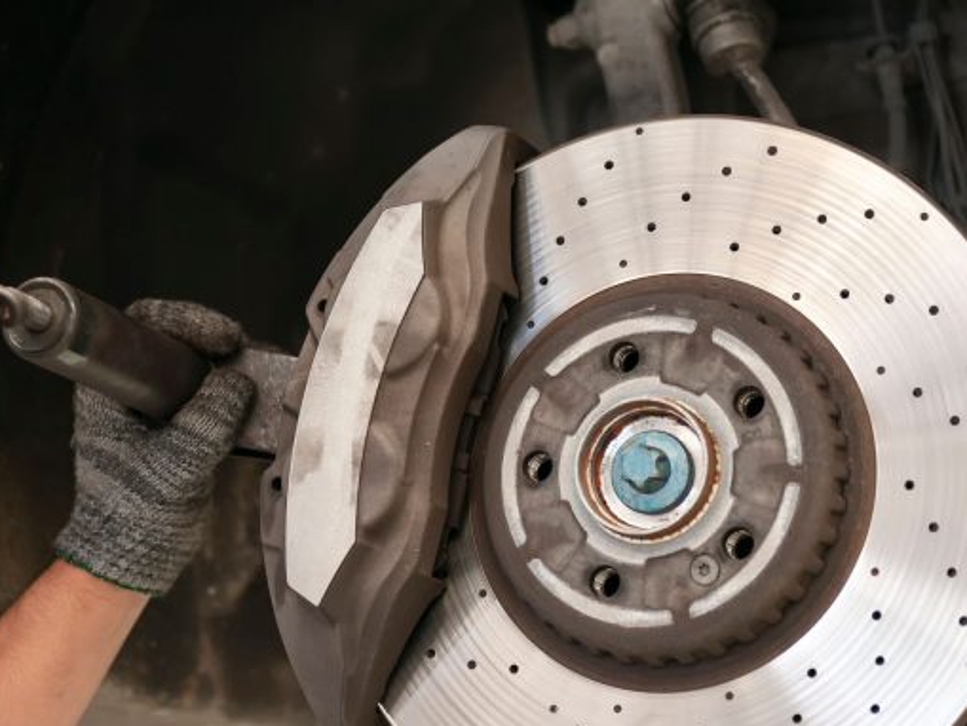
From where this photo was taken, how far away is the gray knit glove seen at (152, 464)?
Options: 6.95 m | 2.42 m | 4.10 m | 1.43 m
1.43 m
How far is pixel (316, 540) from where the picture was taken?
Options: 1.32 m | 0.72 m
1.32 m
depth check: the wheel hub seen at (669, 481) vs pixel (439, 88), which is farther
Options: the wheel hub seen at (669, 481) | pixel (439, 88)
pixel (439, 88)
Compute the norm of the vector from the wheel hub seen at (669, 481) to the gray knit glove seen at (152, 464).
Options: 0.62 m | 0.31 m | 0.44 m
0.31 m
